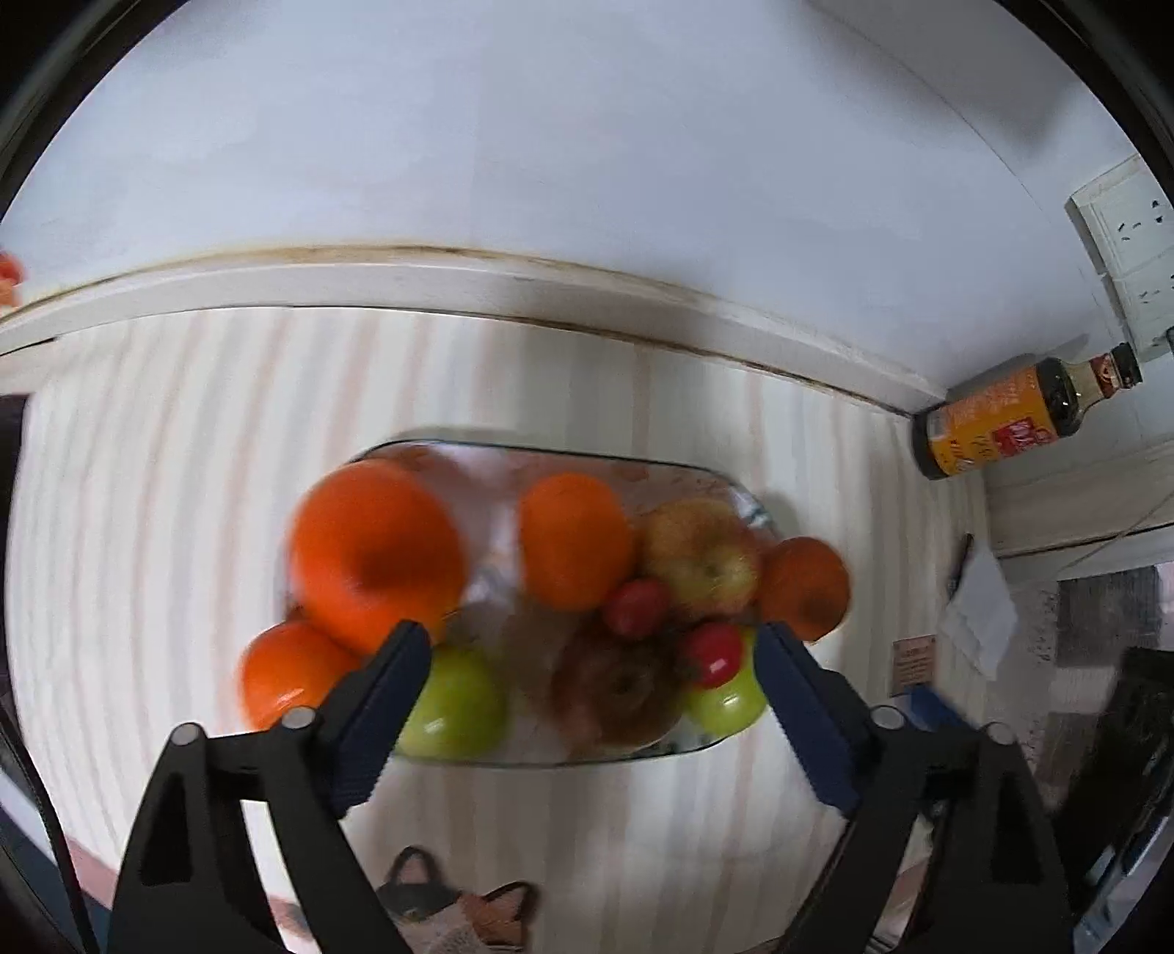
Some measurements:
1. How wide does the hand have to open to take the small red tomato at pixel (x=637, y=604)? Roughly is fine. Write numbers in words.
Twenty-nine millimetres
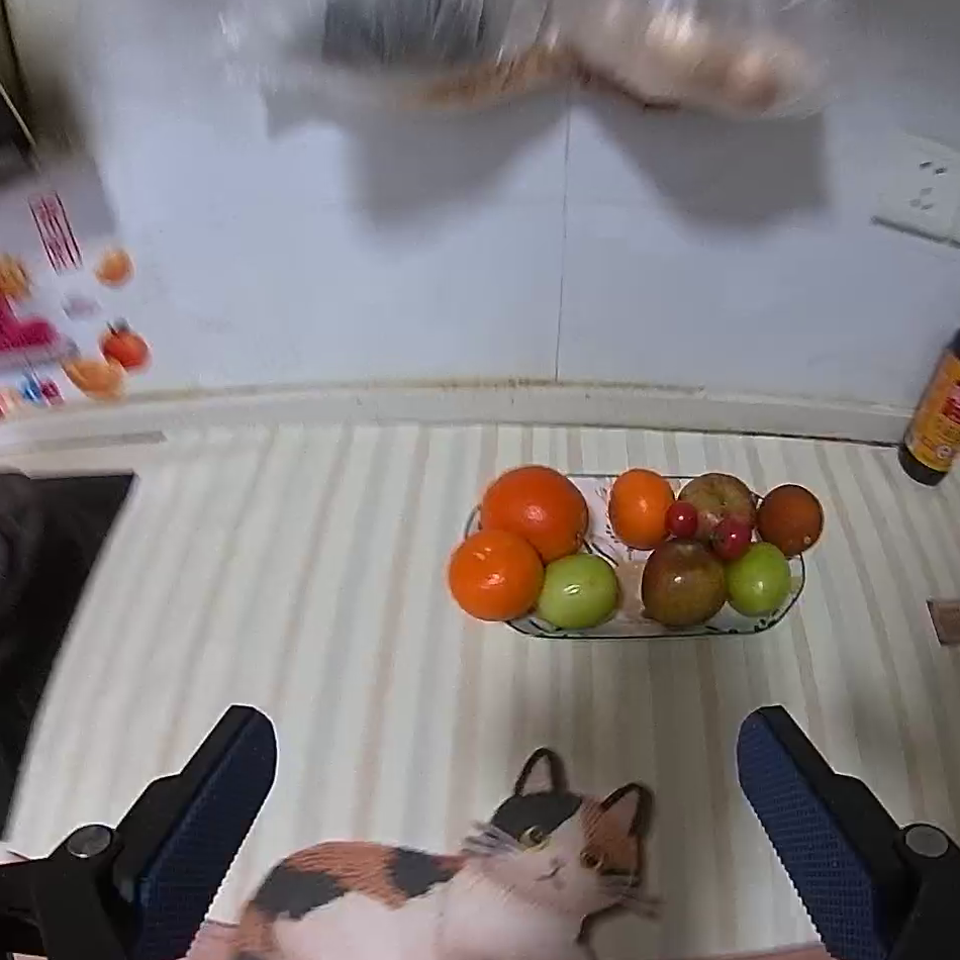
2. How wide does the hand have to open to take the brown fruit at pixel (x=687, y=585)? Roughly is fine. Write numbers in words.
Sixty-one millimetres
